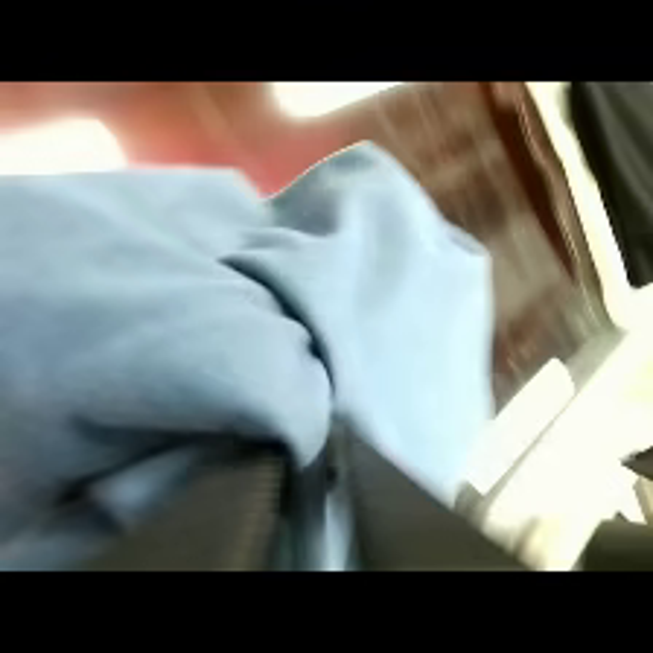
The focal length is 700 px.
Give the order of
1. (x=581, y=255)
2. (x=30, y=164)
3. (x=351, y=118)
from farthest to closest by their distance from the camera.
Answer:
(x=581, y=255), (x=351, y=118), (x=30, y=164)

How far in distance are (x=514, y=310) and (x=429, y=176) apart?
0.158m

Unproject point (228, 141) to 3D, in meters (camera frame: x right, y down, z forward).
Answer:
(-0.050, -0.131, 0.466)

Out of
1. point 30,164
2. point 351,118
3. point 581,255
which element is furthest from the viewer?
point 581,255

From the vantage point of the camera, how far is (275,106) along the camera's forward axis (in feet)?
1.624

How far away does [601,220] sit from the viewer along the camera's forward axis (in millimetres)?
777

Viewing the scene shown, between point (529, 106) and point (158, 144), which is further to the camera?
point (529, 106)

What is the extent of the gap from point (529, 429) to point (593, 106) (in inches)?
13.86

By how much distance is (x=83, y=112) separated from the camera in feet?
1.321

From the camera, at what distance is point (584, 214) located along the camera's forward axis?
75.3 cm

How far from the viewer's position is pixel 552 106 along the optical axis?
2.386ft

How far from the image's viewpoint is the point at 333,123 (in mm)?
531

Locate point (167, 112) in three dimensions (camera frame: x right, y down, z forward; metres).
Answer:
(-0.086, -0.142, 0.440)

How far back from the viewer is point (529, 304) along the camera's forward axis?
68.0cm

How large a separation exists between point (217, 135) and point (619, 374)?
55.9 centimetres

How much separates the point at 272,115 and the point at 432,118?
0.181 m

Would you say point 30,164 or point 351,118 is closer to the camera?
point 30,164

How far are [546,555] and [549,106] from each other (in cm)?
45.2

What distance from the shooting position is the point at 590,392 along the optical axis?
29.67 inches

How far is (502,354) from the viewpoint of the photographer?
2.124ft

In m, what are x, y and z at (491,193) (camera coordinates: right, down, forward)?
(0.174, -0.135, 0.654)

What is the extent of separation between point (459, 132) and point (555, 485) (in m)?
0.357

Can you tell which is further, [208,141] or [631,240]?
[631,240]
